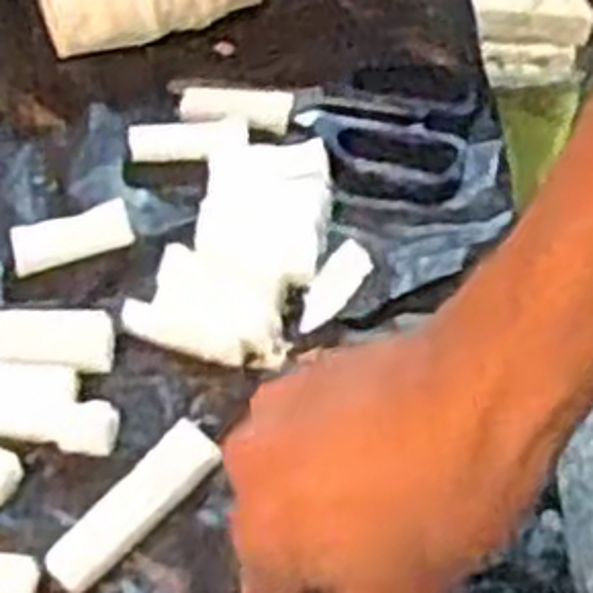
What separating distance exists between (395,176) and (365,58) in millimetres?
84

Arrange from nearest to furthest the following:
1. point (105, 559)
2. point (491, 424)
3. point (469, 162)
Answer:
point (491, 424), point (105, 559), point (469, 162)

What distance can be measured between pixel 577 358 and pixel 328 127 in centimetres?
35.1

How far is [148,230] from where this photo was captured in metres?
0.711

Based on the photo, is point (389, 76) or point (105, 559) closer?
point (105, 559)

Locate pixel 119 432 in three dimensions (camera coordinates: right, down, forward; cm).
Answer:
(-8.5, 6.5, 65.2)

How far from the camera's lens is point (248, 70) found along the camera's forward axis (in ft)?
2.499

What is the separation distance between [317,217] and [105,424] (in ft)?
0.517

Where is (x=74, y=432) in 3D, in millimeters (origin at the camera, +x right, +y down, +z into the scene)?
(-106, 65, 650)

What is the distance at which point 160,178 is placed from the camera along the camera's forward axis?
2.423 ft

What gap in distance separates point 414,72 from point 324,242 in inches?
4.89

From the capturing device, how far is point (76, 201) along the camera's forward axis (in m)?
0.715

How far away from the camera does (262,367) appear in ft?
2.197

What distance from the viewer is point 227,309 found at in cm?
68.0

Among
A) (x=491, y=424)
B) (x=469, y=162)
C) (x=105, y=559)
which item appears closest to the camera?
(x=491, y=424)

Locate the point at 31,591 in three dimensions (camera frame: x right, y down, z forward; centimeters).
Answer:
(-11.9, 13.2, 61.2)

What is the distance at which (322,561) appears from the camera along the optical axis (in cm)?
44.7

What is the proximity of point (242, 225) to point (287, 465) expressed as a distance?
10.40 inches

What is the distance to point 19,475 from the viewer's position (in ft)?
2.093

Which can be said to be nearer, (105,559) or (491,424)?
(491,424)

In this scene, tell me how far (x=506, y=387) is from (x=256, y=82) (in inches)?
14.78

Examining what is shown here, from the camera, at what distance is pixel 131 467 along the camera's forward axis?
0.640 m
